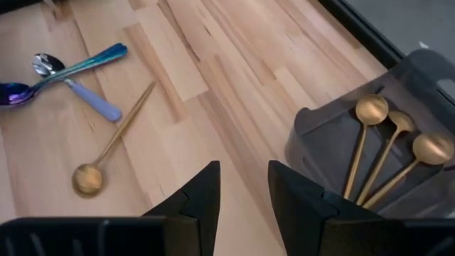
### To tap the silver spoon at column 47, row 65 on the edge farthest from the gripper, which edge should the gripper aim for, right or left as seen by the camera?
left

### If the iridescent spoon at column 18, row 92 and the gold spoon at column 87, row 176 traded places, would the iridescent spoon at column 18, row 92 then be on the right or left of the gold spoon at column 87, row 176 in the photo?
right

